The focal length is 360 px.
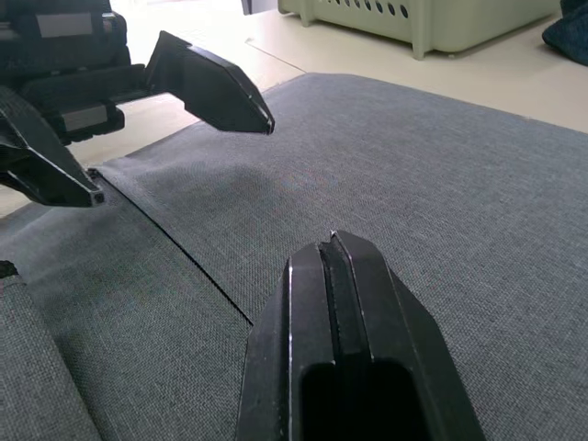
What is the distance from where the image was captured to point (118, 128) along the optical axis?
179 mm

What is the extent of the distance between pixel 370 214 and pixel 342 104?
4.88 inches

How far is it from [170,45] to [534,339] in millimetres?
182

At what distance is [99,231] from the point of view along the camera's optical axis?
6.04 inches

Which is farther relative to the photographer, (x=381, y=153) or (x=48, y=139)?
(x=381, y=153)

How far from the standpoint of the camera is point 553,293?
0.100 metres

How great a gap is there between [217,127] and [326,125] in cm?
6.7

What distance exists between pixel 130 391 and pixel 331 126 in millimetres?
166

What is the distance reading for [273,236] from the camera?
13.3 centimetres

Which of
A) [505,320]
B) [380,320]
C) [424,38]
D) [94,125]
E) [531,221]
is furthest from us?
[424,38]

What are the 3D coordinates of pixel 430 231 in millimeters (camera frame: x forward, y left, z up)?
(123, -46, -4)

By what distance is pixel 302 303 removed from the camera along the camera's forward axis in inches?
2.53

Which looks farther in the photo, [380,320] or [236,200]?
[236,200]

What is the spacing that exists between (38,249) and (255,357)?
5.49 inches

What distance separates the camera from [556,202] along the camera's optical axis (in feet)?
0.443

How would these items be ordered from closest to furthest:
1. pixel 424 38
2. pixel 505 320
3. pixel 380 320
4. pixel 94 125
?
pixel 380 320 < pixel 505 320 < pixel 94 125 < pixel 424 38

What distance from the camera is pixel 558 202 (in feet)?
0.443

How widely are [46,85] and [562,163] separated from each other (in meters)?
0.224

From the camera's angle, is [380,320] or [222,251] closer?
[380,320]

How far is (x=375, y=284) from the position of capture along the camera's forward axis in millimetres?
67

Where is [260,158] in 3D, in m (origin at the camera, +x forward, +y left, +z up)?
(0.186, 0.018, 0.031)

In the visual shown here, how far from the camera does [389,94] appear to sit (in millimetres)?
241

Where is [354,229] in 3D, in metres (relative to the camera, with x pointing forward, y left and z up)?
(0.130, -0.021, -0.004)
